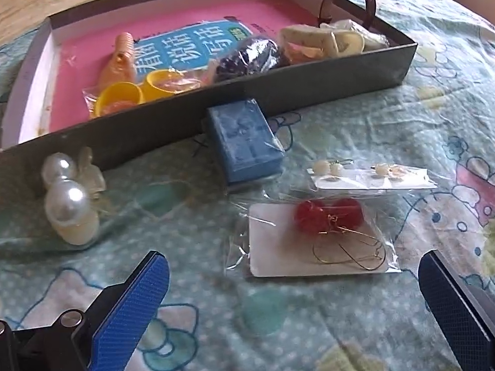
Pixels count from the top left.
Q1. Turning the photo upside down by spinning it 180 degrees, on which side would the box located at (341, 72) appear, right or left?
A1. left

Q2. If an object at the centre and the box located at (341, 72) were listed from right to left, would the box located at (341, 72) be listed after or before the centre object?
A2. before

